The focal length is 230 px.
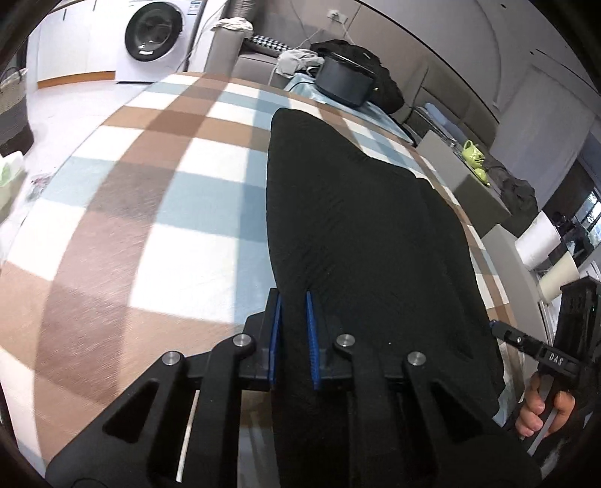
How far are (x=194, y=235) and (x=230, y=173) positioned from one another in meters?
0.095

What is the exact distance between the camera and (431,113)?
7.472ft

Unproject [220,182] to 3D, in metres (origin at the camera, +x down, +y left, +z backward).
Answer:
(-0.061, 0.074, -0.235)

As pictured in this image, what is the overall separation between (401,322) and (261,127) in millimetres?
338

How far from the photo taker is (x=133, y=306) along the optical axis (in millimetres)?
131

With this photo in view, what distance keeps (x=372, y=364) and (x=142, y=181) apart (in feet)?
0.793

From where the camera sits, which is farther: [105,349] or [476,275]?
[476,275]

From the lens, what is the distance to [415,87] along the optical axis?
2.155m

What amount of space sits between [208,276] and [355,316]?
0.118 m

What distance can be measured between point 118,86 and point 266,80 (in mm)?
1384

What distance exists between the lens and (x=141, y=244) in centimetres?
16.0

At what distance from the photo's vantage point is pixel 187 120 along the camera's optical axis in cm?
29.0

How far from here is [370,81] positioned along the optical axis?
95.4cm

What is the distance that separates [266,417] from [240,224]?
162mm

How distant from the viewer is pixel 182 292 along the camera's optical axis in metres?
0.153

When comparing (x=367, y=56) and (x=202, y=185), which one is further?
(x=367, y=56)

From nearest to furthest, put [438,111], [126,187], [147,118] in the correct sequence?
1. [126,187]
2. [147,118]
3. [438,111]

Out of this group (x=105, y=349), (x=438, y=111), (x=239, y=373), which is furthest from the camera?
(x=438, y=111)

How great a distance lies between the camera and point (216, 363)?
65 millimetres

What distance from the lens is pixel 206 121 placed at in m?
0.304

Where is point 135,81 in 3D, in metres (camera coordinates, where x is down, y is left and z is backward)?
(-1.400, 1.368, -1.352)

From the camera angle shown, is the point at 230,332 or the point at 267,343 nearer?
the point at 267,343

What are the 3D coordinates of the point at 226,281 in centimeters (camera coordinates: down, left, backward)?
(3.2, 4.8, -17.2)
